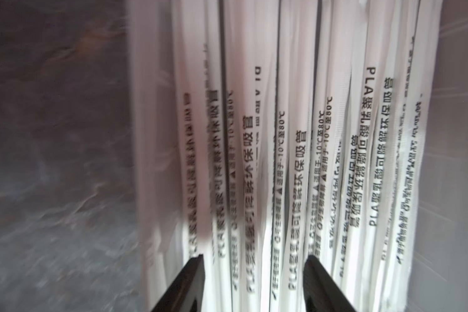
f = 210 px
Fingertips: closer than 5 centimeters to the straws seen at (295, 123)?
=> no
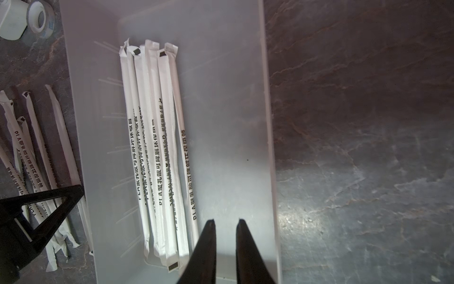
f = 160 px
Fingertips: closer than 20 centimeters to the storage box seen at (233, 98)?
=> yes
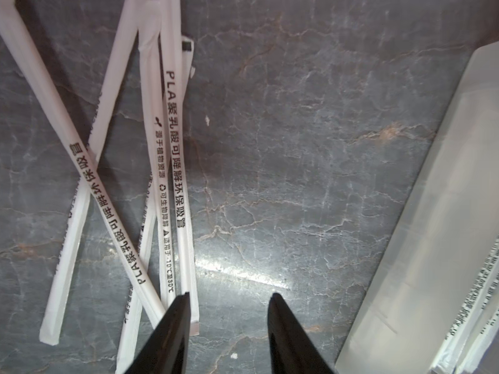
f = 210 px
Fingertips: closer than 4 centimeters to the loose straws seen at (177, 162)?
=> no
